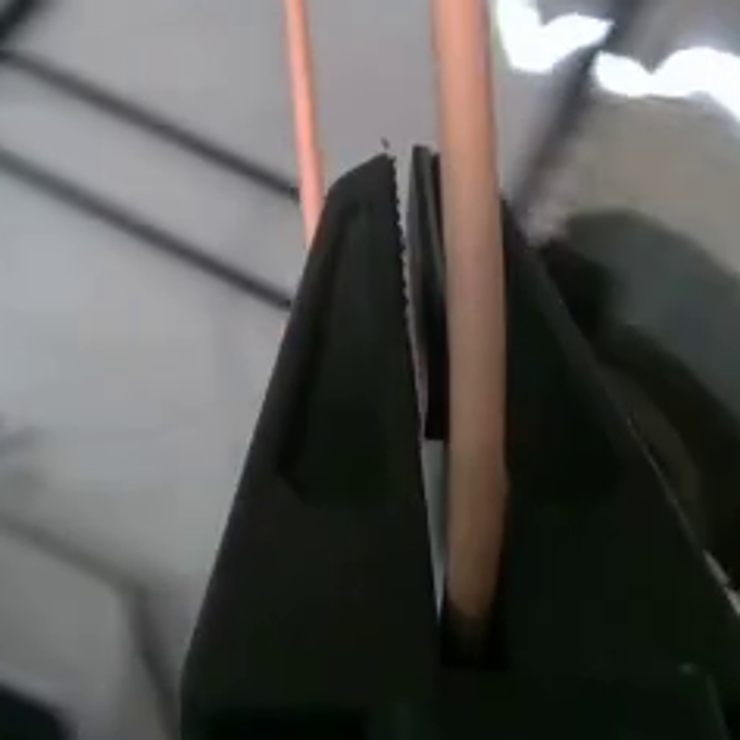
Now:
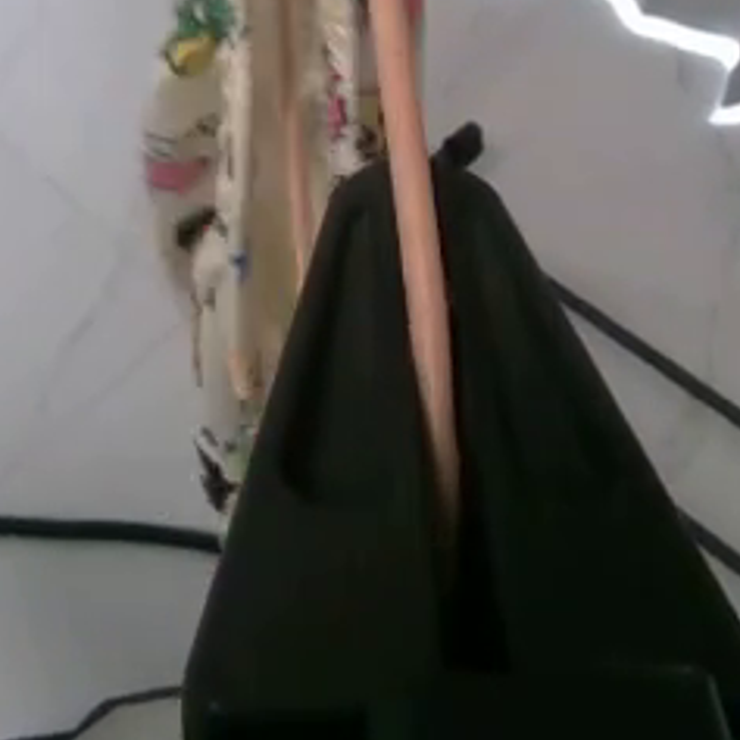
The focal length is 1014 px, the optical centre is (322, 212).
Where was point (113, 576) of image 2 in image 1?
out of view
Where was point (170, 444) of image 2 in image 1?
out of view
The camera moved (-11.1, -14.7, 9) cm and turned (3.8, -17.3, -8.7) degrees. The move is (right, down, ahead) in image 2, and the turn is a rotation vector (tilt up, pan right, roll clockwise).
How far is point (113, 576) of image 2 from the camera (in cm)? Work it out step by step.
Match in image 1: out of view, so can't triangulate
Depth ≈ 109.7 cm
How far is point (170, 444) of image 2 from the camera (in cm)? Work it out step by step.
Match in image 1: out of view, so can't triangulate
Depth ≈ 117.1 cm
